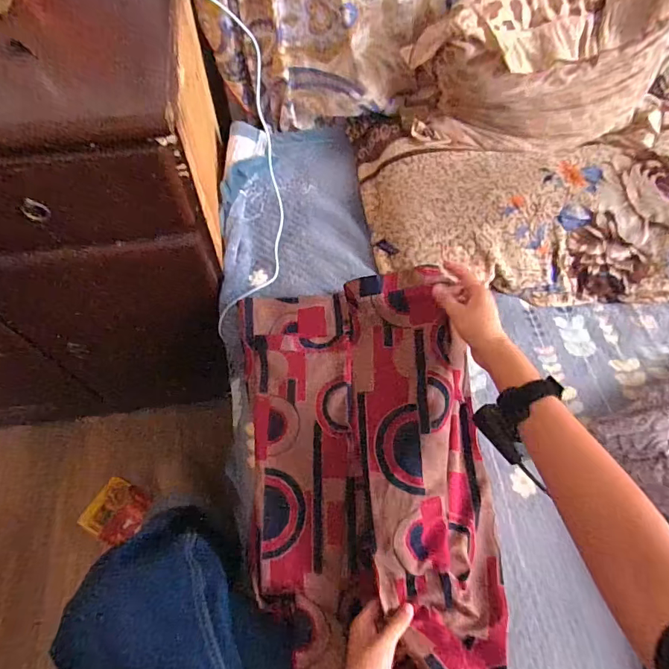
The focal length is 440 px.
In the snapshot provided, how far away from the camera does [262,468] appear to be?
1.936 ft

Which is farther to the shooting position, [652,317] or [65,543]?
[65,543]

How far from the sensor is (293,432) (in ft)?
2.00

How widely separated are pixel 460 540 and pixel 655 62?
2.679 ft

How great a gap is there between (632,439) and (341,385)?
403 millimetres

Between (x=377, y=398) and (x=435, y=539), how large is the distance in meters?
0.18

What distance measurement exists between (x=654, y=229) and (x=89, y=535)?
1.31 meters

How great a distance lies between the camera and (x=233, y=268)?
2.345ft

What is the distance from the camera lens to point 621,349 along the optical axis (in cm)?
71.8

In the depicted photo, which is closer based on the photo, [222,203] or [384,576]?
[384,576]

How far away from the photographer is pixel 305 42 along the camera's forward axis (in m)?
0.73

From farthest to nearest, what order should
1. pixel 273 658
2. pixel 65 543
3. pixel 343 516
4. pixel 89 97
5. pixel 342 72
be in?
pixel 65 543
pixel 342 72
pixel 89 97
pixel 343 516
pixel 273 658

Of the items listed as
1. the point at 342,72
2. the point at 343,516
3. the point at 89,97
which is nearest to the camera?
the point at 343,516

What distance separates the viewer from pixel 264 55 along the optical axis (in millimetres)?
739

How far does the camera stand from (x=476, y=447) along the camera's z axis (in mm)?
610

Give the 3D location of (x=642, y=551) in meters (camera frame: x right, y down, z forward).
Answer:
(0.223, 0.158, 0.308)

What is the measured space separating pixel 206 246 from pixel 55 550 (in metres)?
0.86

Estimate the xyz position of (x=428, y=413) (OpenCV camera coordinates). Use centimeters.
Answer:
(11.5, 9.8, 53.1)

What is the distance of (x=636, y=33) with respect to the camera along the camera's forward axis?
2.168 feet

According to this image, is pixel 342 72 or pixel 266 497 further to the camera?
pixel 342 72

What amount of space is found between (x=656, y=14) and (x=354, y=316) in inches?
24.40

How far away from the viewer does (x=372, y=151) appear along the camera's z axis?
2.682ft

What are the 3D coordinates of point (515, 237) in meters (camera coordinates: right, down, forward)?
(0.296, -0.157, 0.716)
